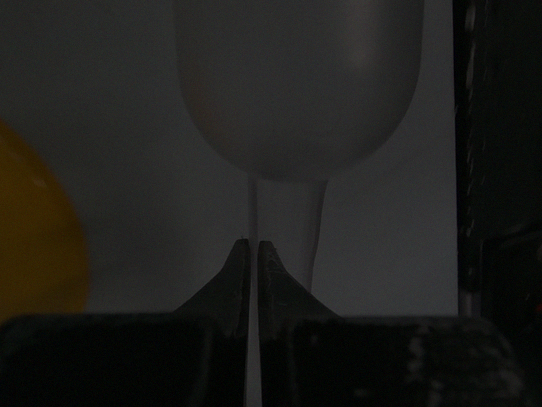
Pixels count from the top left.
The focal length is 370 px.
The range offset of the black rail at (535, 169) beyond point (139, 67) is 5.5 centimeters.
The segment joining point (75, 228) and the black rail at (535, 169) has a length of 26.7 centimeters.
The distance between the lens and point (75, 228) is 18.9 centimeters.
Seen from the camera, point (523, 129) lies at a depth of 20.9 centimeters.
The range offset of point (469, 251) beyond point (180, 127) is 6.2 centimeters.
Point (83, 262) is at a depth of 19.7 centimeters.
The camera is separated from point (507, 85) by 19.7 centimeters.
